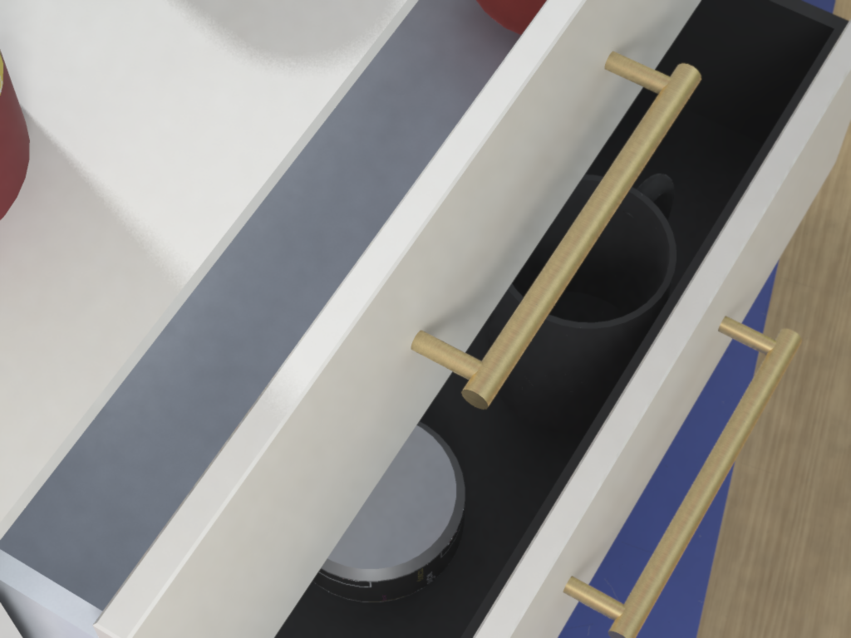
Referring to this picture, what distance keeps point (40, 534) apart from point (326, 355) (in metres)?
0.176

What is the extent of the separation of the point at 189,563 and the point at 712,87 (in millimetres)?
491

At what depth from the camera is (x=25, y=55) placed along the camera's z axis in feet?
1.903

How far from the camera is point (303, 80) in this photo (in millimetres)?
574

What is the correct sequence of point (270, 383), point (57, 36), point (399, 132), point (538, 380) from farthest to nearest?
point (538, 380) > point (399, 132) > point (57, 36) > point (270, 383)

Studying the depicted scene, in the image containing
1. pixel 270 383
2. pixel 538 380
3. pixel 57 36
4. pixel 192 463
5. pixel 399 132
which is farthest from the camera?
pixel 538 380

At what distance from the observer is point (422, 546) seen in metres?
0.761

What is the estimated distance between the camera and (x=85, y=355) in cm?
52.2

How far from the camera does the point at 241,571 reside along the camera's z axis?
553mm

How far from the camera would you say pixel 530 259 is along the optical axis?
0.823 metres

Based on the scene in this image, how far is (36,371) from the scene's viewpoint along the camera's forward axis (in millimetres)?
520

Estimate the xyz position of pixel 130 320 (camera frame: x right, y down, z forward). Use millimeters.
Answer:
(-91, 0, 528)

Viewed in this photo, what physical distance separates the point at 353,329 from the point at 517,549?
7.03 inches

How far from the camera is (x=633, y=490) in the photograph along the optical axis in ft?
2.547

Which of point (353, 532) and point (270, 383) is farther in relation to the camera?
point (353, 532)

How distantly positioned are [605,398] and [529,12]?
0.187 meters

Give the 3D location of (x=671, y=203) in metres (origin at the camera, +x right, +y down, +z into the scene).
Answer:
(0.118, -0.056, 0.821)

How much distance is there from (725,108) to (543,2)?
21.7 cm

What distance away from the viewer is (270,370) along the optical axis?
681mm

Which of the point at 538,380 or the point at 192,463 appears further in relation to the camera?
the point at 538,380

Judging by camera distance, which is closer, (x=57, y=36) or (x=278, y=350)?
(x=57, y=36)

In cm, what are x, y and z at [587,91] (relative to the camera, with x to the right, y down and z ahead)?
(6.3, -8.9, 66.6)

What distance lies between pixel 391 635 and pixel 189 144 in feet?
0.990
